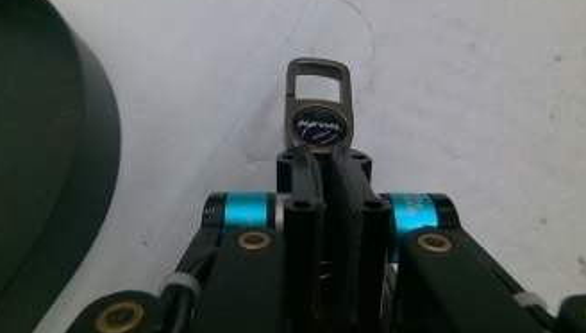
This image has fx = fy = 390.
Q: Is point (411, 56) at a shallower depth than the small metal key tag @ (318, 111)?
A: no
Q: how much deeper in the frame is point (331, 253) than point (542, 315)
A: roughly 3.2 cm
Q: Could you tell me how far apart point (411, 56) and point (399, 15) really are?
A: roughly 2.0 cm
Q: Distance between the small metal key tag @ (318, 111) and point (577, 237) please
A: roughly 10.6 cm
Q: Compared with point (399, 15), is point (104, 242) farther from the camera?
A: no
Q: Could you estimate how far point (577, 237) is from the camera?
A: roughly 14.1 cm
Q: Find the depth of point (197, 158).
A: roughly 14.5 cm
